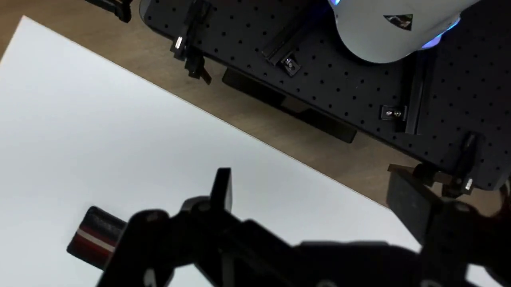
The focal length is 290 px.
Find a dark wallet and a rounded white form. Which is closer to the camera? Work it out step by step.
Dark wallet: at (94, 239), depth ≈ 50.3 cm
Rounded white form: at (383, 34), depth ≈ 37.7 cm
Compare the depths: 37.7 < 50.3
Closer: rounded white form
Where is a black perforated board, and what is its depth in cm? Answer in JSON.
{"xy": [359, 89], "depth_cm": 48.7}
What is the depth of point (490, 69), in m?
0.484
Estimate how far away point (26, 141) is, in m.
0.526
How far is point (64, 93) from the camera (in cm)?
51.9
